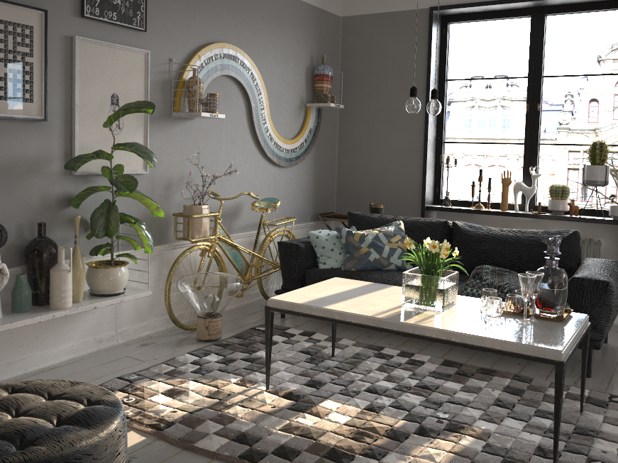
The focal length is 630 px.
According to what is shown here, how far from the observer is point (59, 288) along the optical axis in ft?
11.0

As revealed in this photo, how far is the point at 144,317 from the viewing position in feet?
14.0

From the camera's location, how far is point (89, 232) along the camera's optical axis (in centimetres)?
382

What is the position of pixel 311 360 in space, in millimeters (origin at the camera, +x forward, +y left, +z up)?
(3829, -17, -774)

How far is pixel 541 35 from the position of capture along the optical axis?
17.6ft

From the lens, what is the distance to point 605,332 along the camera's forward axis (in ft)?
12.3

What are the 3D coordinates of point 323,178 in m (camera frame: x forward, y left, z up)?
(6.14, -0.14, 0.52)

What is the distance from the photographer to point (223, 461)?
2605mm

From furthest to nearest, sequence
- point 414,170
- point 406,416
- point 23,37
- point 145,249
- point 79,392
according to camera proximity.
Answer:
point 414,170 > point 145,249 > point 23,37 > point 406,416 > point 79,392

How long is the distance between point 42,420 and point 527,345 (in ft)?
6.06

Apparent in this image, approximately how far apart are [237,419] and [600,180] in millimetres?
3605

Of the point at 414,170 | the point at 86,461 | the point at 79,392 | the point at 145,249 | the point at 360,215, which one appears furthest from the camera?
the point at 414,170

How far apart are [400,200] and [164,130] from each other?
258cm

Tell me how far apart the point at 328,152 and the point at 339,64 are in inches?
35.3

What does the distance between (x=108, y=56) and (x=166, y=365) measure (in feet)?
6.17

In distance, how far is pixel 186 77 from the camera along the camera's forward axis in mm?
4342

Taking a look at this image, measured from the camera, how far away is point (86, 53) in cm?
363

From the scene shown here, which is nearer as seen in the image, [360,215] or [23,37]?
[23,37]

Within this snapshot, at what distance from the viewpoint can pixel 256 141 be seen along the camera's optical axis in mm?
5158

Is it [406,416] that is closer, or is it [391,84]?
[406,416]

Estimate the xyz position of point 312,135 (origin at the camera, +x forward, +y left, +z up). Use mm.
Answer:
(5828, -33, 903)

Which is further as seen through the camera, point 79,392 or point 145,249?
point 145,249

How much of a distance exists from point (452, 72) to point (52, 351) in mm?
36087
